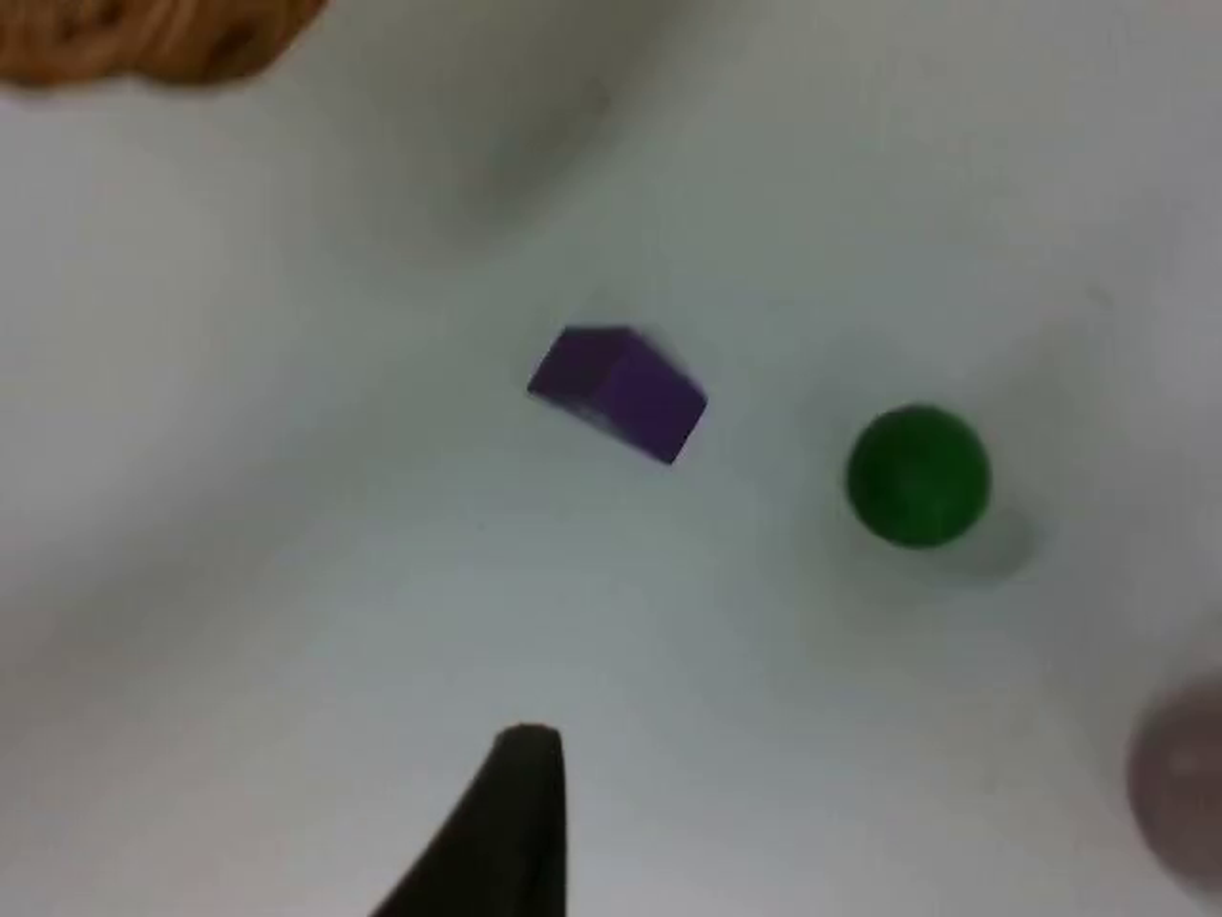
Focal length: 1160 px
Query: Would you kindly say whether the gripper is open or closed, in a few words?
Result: Can't tell for certain from this view
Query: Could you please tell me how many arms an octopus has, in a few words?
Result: Eight arms
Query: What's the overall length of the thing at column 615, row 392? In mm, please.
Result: 57 mm
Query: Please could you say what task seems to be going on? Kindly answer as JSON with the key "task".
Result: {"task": "unclear, possibly picking up or sorting small objects on a pale surface"}
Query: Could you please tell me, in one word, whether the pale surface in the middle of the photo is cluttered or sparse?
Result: Sparse
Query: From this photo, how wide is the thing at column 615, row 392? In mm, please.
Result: 33 mm
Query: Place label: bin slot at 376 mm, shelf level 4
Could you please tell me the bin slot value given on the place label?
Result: 376 mm
